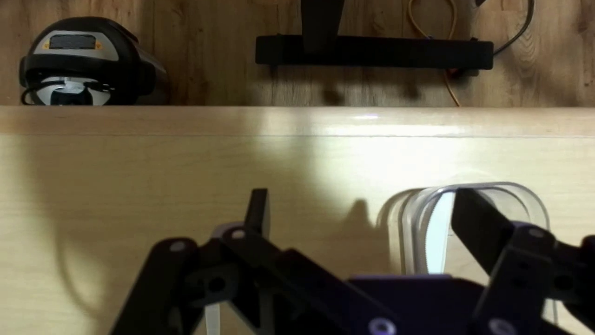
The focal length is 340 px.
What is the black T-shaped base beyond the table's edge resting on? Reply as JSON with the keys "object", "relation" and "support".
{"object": "black T-shaped base", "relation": "on", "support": "wood-look floor"}
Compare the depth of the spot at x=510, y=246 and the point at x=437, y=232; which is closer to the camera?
Between the spot at x=510, y=246 and the point at x=437, y=232, the lens is nearest to the spot at x=510, y=246.
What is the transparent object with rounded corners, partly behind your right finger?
A clear plastic container
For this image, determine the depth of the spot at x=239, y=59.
The range from the camera to the spot at x=239, y=59 is 102.7cm.
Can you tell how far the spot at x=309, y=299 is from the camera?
The picture puts the spot at x=309, y=299 at a depth of 8.0cm.
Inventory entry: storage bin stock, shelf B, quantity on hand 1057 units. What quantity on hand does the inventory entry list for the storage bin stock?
The entry lists 1057 units on hand.
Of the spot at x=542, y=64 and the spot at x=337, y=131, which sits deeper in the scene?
Between the spot at x=337, y=131 and the spot at x=542, y=64, the one that lies farther from the camera is the spot at x=542, y=64.
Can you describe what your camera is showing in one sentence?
My black gripper is over a pale table with a see-through item on its right side, and beyond the table's edge are a black and grey device, a black base and some cables.
